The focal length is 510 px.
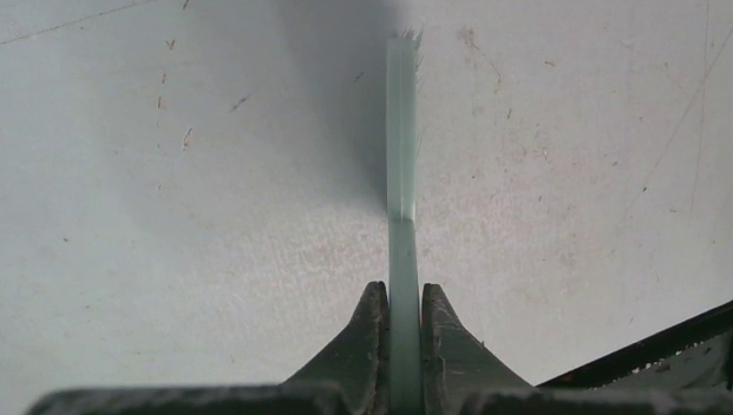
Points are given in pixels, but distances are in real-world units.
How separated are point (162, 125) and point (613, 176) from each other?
277 mm

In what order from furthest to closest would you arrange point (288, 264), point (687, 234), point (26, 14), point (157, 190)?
1. point (687, 234)
2. point (288, 264)
3. point (157, 190)
4. point (26, 14)

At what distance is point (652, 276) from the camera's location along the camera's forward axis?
0.377 meters

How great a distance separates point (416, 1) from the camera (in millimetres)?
260

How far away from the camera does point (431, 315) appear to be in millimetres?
107

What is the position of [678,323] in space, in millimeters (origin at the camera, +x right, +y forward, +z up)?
(271, 410, -101)

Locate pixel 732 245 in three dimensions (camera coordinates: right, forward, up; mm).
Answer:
(306, 392, -32)

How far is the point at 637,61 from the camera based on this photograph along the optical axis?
0.307m

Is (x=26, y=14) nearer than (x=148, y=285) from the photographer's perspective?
Yes

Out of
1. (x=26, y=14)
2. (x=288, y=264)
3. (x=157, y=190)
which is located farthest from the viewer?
(x=288, y=264)

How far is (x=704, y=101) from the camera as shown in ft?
1.090

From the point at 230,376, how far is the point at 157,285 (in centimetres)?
7.3

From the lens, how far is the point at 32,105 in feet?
0.765

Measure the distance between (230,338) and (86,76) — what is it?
153mm

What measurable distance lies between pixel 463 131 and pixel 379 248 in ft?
0.276

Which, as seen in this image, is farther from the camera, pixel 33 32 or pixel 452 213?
pixel 452 213

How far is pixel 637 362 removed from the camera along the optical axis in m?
0.409

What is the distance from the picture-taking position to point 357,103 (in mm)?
269

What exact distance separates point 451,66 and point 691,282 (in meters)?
0.288

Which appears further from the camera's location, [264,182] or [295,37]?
[264,182]

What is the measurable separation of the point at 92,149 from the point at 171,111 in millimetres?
39

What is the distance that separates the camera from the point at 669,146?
337mm

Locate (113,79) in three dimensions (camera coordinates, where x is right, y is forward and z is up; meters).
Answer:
(-0.110, 0.237, 0.056)
